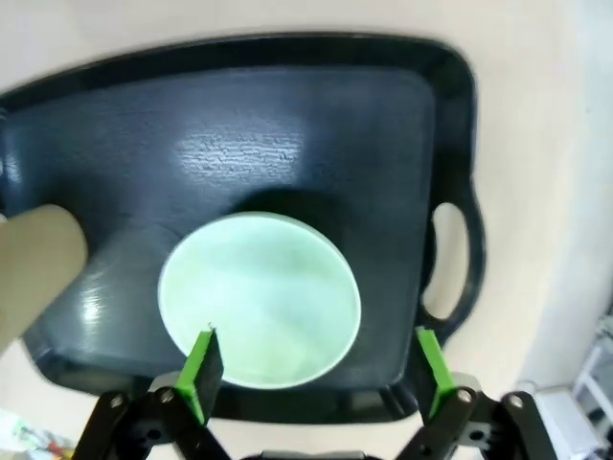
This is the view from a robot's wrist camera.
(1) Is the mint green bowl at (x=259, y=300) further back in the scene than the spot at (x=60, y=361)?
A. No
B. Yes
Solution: A
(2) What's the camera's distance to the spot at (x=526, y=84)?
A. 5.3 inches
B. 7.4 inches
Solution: B
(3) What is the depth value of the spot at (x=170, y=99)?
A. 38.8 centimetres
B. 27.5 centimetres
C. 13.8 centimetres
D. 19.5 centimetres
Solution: D
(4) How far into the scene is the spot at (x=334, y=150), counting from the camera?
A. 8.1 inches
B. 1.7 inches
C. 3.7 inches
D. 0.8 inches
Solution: A
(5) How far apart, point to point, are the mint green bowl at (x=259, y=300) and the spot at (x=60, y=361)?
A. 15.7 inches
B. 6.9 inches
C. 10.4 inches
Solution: C
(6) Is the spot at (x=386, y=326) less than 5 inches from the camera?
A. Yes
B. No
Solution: B
